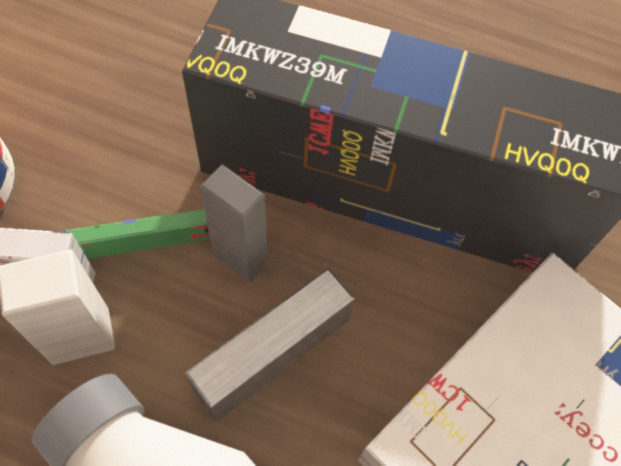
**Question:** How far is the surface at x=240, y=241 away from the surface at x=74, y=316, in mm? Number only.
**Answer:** 57

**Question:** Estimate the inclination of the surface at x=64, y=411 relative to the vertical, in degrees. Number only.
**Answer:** 83

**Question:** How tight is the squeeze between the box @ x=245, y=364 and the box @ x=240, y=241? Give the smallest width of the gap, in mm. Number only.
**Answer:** 20

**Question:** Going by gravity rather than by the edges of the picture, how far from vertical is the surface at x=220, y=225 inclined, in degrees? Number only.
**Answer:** 0

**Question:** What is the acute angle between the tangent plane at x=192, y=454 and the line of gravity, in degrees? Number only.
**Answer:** 41

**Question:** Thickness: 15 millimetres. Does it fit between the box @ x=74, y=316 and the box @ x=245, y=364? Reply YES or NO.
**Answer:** YES.

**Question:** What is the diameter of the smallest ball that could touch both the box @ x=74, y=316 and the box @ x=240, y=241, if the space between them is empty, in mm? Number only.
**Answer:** 42

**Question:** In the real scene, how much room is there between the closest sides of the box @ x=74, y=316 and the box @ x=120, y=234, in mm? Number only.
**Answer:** 21

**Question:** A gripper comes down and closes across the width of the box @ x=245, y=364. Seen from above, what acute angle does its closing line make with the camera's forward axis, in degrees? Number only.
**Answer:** 39

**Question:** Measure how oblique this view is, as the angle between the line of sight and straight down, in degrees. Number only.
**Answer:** 26

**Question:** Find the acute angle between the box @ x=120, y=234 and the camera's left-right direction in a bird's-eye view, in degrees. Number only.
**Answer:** 11

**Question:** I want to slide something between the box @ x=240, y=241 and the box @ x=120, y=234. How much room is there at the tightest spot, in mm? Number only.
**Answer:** 5

